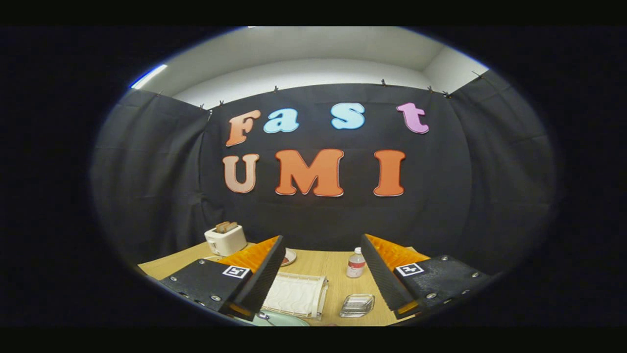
spatial distance the bench near 338,274 to the point at 369,124:
873 mm
the point at 369,124 camera range:
811 mm
closest to lens, the bench near 338,274 or the point at 401,94:
the bench near 338,274
the point at 257,104 depth:
944 mm
the point at 250,145 depth from viewpoint:
936 mm
depth at the point at 223,118:
1002 mm
the point at 362,198 depth value:
808 mm
measured depth of the point at 391,160:
785 mm
